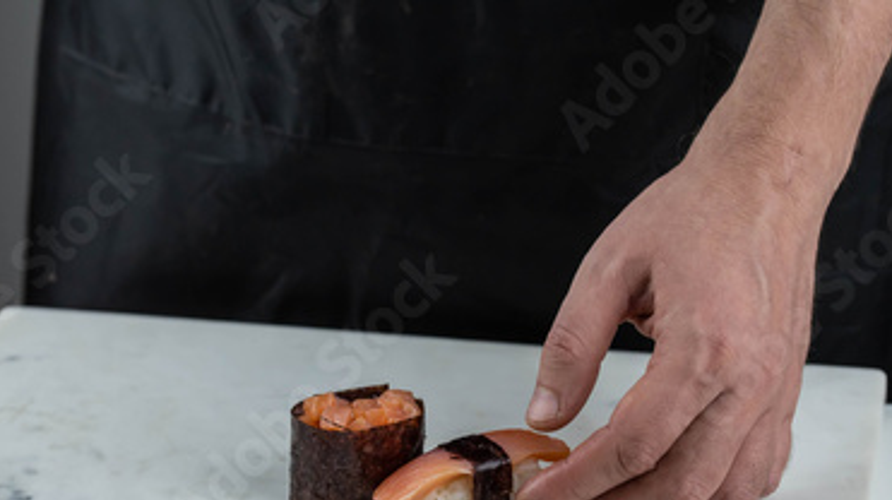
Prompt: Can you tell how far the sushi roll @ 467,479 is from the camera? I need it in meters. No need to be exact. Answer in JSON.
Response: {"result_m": 1.01}

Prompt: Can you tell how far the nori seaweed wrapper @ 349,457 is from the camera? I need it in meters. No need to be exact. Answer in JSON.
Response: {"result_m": 1.02}

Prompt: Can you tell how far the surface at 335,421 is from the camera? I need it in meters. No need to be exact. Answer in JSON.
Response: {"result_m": 1.03}

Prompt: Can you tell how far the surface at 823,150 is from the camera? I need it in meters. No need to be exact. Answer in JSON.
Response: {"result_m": 1.03}

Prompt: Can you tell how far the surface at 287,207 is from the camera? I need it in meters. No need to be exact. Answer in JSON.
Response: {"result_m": 1.29}

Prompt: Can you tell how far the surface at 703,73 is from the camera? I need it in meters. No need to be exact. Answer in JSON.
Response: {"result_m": 1.23}

